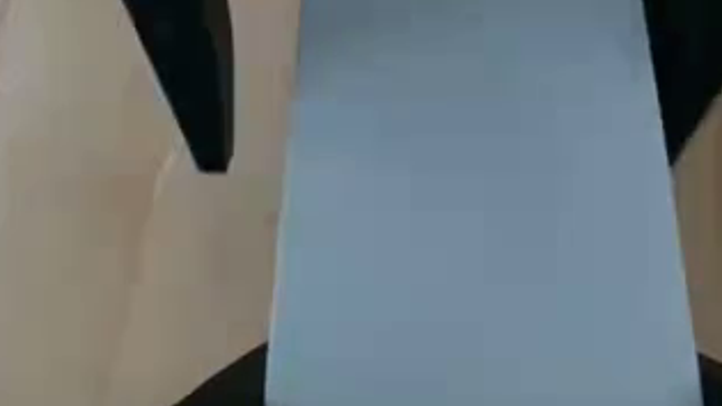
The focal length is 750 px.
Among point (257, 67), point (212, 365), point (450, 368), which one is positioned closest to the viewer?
point (450, 368)

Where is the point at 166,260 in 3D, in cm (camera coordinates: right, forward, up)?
(-3.6, 14.2, -1.1)

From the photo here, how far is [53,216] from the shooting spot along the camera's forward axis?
0.147m

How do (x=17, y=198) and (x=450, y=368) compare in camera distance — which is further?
(x=17, y=198)

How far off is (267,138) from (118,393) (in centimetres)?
5.6

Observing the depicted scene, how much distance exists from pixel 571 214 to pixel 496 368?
2.0cm

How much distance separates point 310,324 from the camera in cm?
8.2

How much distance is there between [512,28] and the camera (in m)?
0.097

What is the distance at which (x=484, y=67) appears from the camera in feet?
0.310

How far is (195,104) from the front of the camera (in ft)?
0.332

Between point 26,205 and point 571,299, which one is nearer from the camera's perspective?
point 571,299

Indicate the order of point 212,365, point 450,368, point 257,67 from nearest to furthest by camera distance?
point 450,368 < point 212,365 < point 257,67

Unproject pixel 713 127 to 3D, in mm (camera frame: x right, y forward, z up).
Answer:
(71, 148, 15)

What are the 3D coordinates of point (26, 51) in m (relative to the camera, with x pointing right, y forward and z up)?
(-0.071, 0.167, 0.032)

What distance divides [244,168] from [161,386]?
0.045 meters

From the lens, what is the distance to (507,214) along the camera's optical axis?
8.6cm

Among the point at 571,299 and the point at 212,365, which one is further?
the point at 212,365

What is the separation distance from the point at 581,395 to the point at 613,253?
0.017 m

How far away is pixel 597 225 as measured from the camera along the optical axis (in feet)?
0.278

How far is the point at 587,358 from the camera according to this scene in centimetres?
7.9

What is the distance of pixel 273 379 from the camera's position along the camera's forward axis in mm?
80

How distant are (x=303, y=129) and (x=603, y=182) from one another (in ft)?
0.119
